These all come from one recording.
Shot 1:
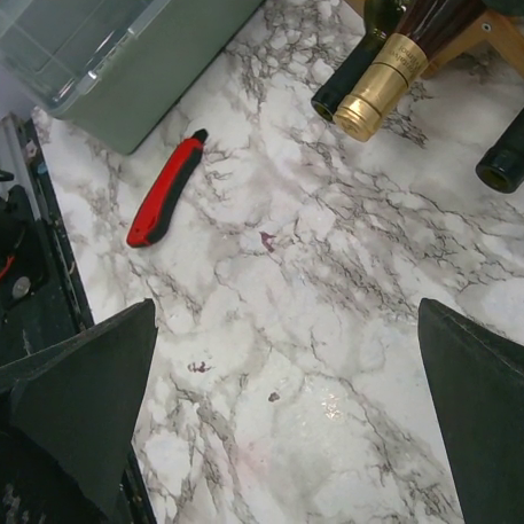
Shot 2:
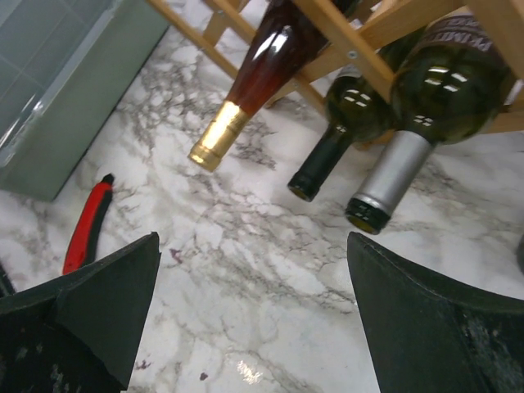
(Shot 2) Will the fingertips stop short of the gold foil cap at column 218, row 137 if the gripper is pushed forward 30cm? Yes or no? no
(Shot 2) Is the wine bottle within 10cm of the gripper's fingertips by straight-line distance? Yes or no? no
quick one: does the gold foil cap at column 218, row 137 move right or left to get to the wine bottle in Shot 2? right
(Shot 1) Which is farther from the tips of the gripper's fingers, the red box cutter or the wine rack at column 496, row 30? the red box cutter
